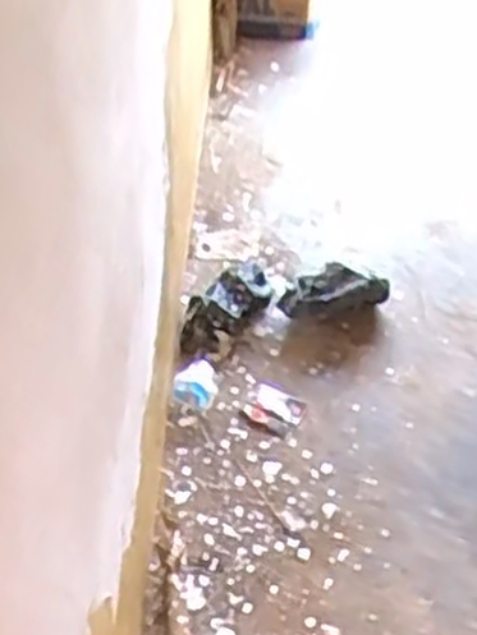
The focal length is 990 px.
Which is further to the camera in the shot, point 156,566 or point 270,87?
point 270,87

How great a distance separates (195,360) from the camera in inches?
66.94

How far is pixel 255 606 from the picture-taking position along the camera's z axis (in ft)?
4.661

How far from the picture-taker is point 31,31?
68.7cm

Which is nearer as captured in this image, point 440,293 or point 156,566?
point 156,566

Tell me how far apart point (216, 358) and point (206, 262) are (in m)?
0.257

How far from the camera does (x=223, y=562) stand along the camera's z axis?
1473mm

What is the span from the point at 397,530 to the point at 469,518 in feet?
0.394

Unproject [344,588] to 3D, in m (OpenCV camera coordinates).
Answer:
(0.158, 0.402, 1.443)

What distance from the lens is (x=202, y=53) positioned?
7.443ft

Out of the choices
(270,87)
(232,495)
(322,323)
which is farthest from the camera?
(270,87)

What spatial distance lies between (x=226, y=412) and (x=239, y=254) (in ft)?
1.250

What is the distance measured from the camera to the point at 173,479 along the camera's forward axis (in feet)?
5.166

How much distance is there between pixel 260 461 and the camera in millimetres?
1610

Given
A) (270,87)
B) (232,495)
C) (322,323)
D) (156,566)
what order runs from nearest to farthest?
(156,566), (232,495), (322,323), (270,87)

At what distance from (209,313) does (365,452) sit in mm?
364

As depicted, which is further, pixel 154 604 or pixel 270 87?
pixel 270 87

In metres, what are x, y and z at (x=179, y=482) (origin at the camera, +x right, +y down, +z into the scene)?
(-0.094, 0.264, 1.572)

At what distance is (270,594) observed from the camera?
4.714ft

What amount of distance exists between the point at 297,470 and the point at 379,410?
0.644 ft

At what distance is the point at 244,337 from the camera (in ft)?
5.731

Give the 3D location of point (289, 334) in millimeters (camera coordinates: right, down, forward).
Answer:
(91, 31, 1774)

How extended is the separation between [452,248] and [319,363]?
390 millimetres
